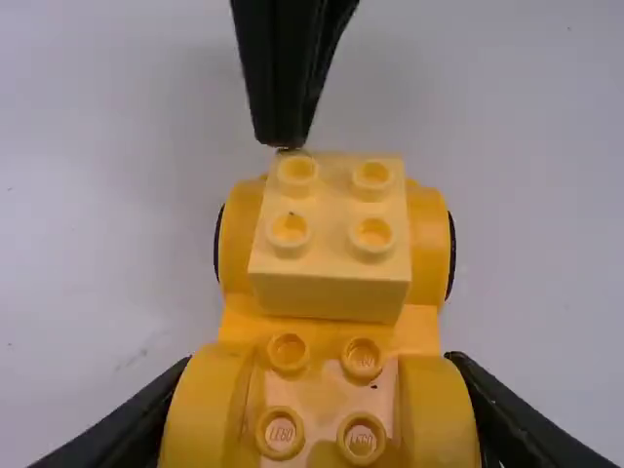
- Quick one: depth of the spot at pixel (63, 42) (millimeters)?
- Roughly 198 mm from the viewpoint.
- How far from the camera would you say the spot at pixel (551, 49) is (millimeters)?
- Roughly 188 mm.
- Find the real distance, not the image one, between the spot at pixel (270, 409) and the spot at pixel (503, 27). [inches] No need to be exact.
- Approximately 9 in.
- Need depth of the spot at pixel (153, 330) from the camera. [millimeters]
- Estimated at 112 mm.
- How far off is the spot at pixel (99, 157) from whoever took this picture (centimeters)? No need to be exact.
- Around 15 cm.
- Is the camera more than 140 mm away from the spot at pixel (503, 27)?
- yes
